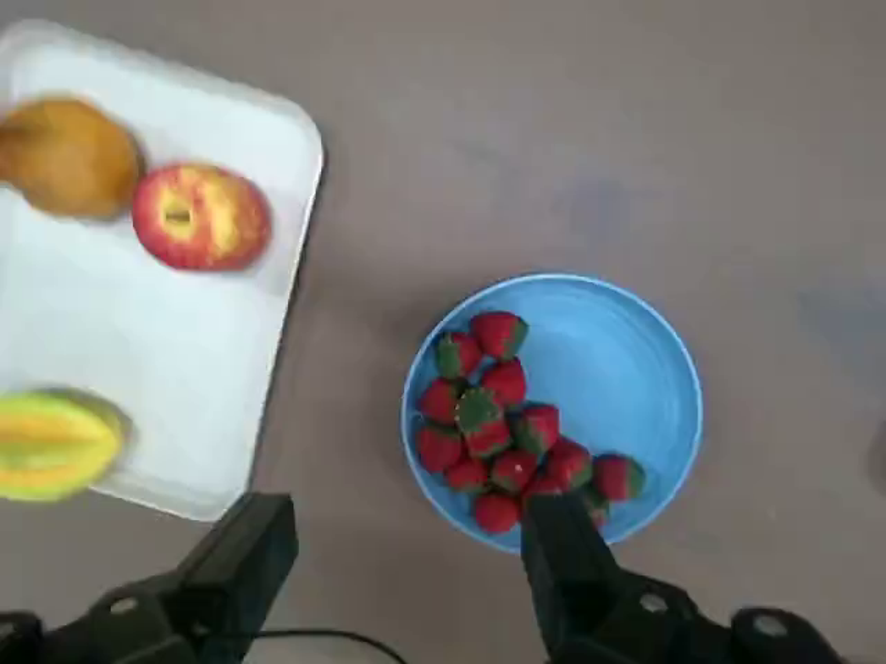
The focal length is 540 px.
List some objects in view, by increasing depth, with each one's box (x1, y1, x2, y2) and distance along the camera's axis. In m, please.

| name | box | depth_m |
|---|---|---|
| brown pear | [0, 97, 141, 220] | 0.304 |
| red apple | [133, 163, 271, 270] | 0.306 |
| red strawberry | [455, 387, 504, 439] | 0.329 |
| red strawberry | [435, 332, 482, 379] | 0.341 |
| red strawberry | [471, 311, 527, 360] | 0.342 |
| red strawberry | [480, 358, 527, 408] | 0.348 |
| red strawberry | [514, 405, 559, 455] | 0.348 |
| yellow green star fruit | [0, 393, 127, 502] | 0.348 |
| red strawberry | [418, 378, 465, 425] | 0.350 |
| red strawberry | [465, 419, 511, 458] | 0.354 |
| red strawberry | [547, 436, 593, 491] | 0.354 |
| red strawberry | [417, 423, 462, 473] | 0.357 |
| red strawberry | [521, 473, 563, 509] | 0.358 |
| red strawberry | [491, 450, 537, 494] | 0.358 |
| red strawberry | [594, 454, 645, 502] | 0.360 |
| red strawberry | [446, 458, 489, 494] | 0.361 |
| red strawberry | [473, 492, 519, 534] | 0.364 |
| red strawberry | [581, 486, 611, 530] | 0.365 |
| blue plate | [400, 274, 703, 553] | 0.369 |
| white tray | [0, 21, 323, 520] | 0.385 |

